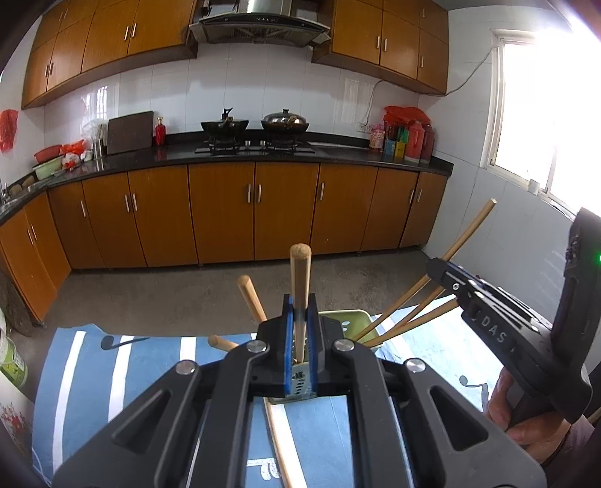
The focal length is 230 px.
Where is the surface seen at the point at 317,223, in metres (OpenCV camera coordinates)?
(0.115, -0.146, 1.528)

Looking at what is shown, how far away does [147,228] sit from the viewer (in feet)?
3.97

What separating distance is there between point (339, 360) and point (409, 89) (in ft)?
7.98

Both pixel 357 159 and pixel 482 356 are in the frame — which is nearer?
pixel 482 356

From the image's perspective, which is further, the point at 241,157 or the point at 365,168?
the point at 365,168

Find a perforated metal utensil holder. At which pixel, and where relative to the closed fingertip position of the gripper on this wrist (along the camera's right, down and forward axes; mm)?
(300, 379), offset (1, 127, 113)

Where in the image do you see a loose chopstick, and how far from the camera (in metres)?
[276, 442], 0.231 metres

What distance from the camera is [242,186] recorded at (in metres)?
1.26

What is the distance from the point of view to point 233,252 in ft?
4.87

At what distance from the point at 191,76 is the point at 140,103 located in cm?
45.3

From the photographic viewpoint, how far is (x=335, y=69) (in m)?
1.48

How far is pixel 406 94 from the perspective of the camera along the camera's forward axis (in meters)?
1.70

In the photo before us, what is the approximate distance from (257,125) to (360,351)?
6.017ft

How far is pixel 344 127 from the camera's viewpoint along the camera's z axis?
5.808 feet

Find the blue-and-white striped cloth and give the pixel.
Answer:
(112, 360)

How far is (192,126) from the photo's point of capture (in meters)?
1.45

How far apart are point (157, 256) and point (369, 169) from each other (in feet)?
4.98

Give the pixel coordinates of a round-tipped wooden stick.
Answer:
(300, 285)

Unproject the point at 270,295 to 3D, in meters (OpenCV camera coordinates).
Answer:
(-0.179, 0.307, 1.382)

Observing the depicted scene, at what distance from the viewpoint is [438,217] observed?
1.79 metres
